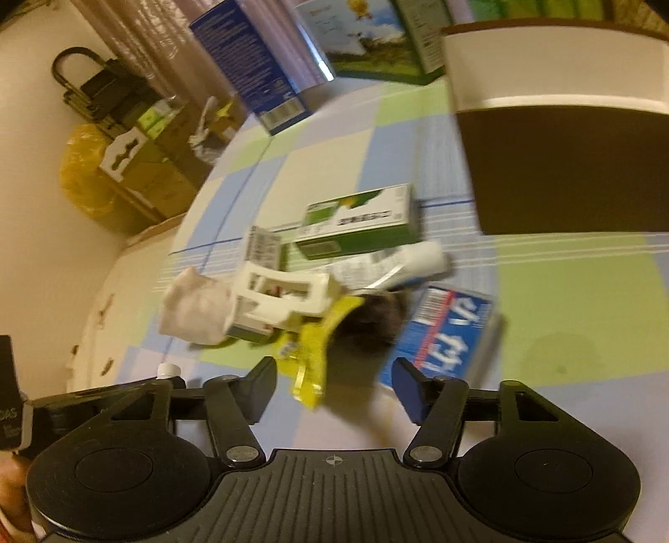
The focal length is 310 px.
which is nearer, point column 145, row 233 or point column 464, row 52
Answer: point column 464, row 52
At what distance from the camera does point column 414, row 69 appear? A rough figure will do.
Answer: approx. 39 cm
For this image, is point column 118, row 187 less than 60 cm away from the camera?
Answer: no
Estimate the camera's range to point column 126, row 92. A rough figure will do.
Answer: approx. 127 cm
